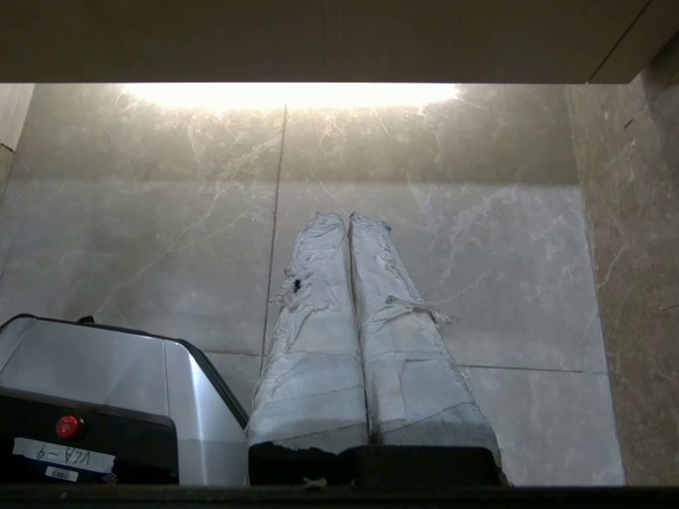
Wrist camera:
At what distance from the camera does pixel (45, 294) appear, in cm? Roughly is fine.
81 cm
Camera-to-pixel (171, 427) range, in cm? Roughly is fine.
51 cm
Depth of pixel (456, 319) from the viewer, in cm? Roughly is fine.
80 cm
